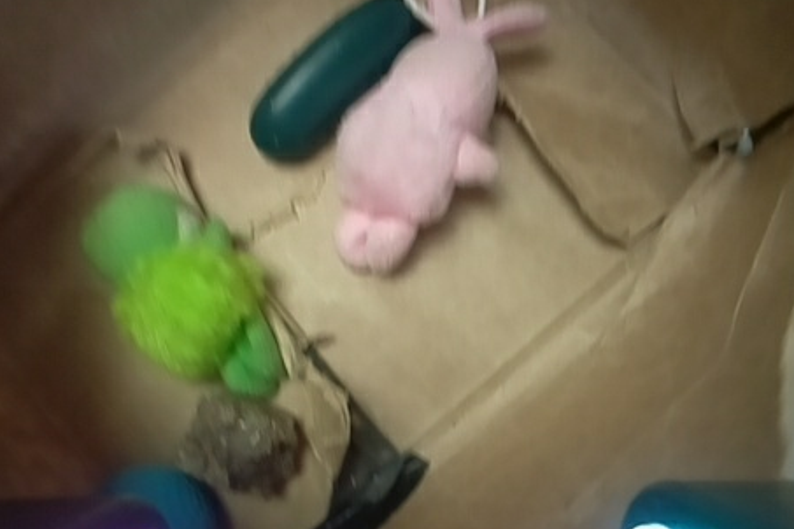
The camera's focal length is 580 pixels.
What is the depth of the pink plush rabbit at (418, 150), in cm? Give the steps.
Actual span: about 8.8 cm
Opposite edges: (368, 271), (474, 17)
Apparent span = sqrt((474 - 368)^2 + (271 - 17)^2) = 275 px
Distance = focal length * actual span / apparent span = 580 * 8.8 / 275 = 18.6 cm
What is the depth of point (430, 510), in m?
0.194
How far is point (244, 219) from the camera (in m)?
0.206
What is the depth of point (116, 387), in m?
0.201
